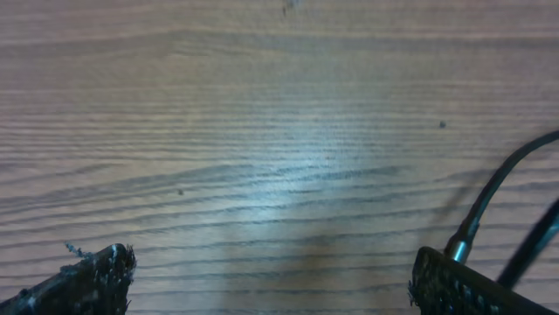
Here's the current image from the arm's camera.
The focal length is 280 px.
Can you tell how far pixel <398, 287> is from the camera in millimetres? No need to be exact. Don't use digits.
Answer:
one hundred sixty millimetres
What is the depth value of pixel <334, 137> in millimetres? No need to be exact. Don't use digits.
Answer:
one hundred eighty-two millimetres
How far back from the lens is pixel <472, 154> in millimetres? No need to be exact. Don't use digits.
Answer:
one hundred seventy-three millimetres
Tell me the distance between pixel <398, 287> and pixel <334, 137>. Use millimetres. No need to be exact. Don't use digits.
Answer:
ninety-five millimetres
